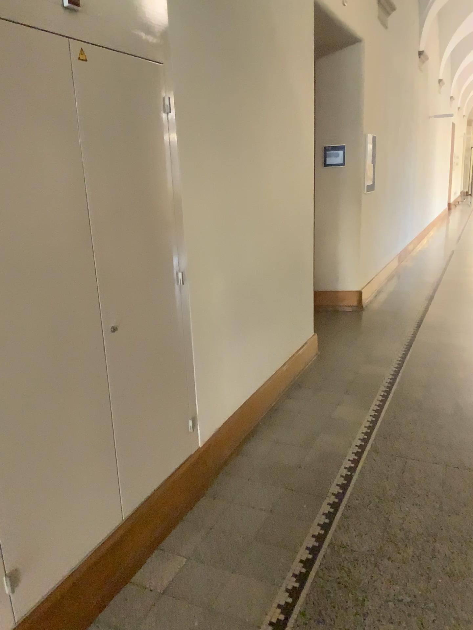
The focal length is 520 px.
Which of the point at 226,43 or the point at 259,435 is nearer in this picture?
the point at 226,43

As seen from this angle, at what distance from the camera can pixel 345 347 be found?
454cm

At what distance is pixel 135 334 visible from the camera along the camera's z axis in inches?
80.0

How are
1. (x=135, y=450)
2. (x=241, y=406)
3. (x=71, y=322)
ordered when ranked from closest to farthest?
(x=71, y=322) < (x=135, y=450) < (x=241, y=406)

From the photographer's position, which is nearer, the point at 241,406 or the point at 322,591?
the point at 322,591

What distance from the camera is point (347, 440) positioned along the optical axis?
3015 mm

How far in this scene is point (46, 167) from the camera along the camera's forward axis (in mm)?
1548

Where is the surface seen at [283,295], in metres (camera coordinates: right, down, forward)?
(0.32, -0.13, 3.52)

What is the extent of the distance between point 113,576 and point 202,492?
0.68m

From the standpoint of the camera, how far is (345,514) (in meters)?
2.38

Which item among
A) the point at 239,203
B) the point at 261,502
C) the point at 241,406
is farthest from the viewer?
the point at 241,406

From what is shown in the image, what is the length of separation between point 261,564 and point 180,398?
0.77m

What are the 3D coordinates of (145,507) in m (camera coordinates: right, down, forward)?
(-0.38, 0.79, 2.17)

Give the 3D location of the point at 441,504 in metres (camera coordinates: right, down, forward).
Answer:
(0.94, 0.87, 2.41)

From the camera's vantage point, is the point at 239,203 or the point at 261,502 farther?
the point at 239,203

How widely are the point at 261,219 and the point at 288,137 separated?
63 cm

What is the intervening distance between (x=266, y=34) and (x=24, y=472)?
264 centimetres

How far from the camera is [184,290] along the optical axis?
2.37 m

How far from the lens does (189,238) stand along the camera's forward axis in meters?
2.38

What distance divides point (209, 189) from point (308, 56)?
1474 millimetres

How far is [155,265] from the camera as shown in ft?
6.97

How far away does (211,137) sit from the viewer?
2503 mm

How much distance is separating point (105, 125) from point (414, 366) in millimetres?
3106
